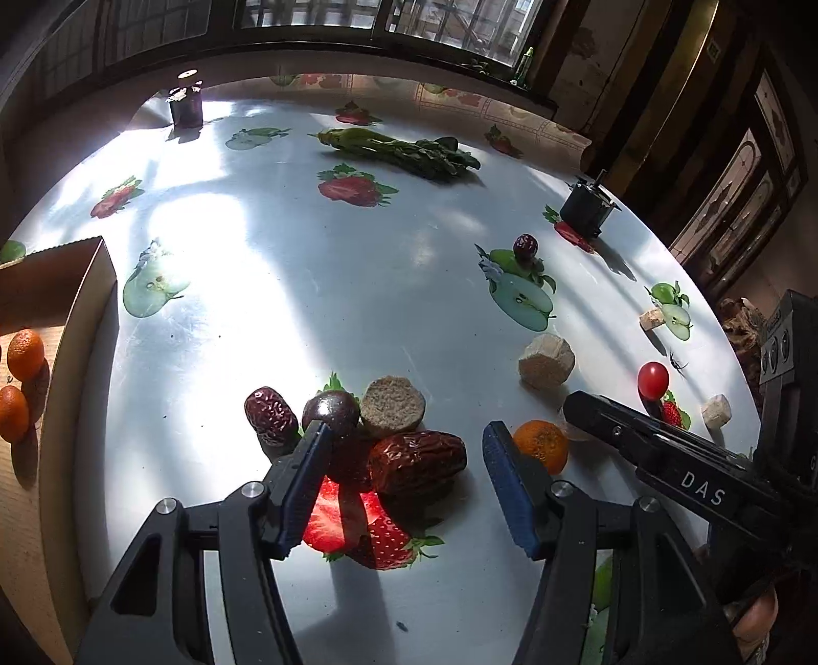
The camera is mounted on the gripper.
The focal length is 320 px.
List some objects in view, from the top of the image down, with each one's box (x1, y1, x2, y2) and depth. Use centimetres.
- green leafy vegetable: [314, 127, 481, 182]; 30.4 cm
- black cylindrical motor: [560, 170, 619, 240]; 31.5 cm
- dark round fruit: [513, 234, 538, 263]; 24.8 cm
- beige cut root piece: [639, 307, 665, 332]; 24.4 cm
- beige cut root piece: [518, 333, 575, 389]; 16.6 cm
- red cherry tomato: [638, 362, 669, 401]; 19.0 cm
- beige cut root piece: [360, 376, 425, 438]; 13.2 cm
- dark round fruit: [244, 386, 299, 447]; 11.9 cm
- dark round fruit: [301, 390, 360, 437]; 12.6 cm
- small orange fruit: [513, 420, 569, 475]; 13.4 cm
- dried red date: [368, 431, 467, 495]; 11.7 cm

